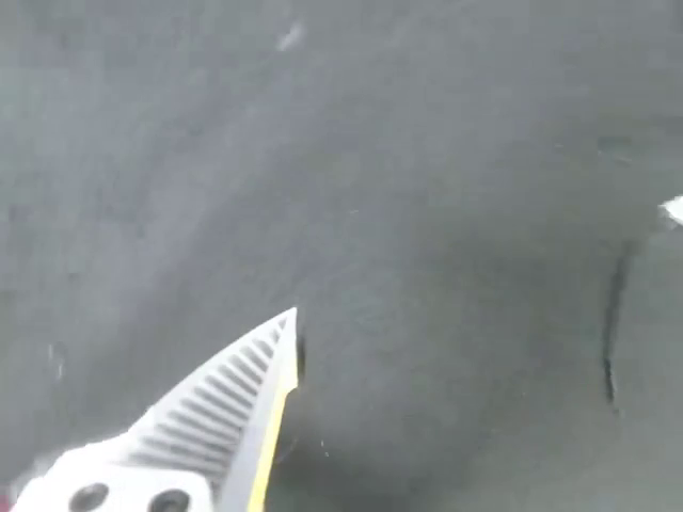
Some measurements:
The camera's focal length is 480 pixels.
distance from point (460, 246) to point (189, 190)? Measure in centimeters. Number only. 14.5
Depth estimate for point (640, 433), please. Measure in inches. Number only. 12.2
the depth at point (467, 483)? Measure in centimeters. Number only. 30.6
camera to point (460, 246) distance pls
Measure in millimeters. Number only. 263
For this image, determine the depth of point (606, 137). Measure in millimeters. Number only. 254
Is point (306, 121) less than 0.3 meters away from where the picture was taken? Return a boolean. true
